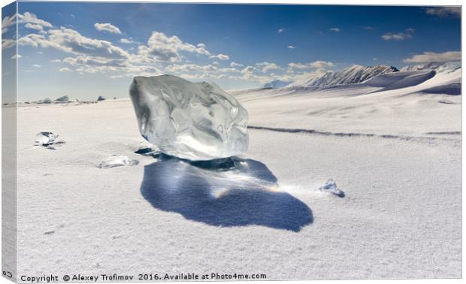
the depth at the transparent ice chunk @ (189, 117)? -> Roughly 5.7 feet from the viewpoint.
Which one is more in the foreground, the point at (310, 221) or the point at (195, 152)? -> The point at (310, 221) is nearer the lens.
Nearer to camera: the point at (59, 227), or the point at (164, 110)? -> That would be the point at (59, 227).
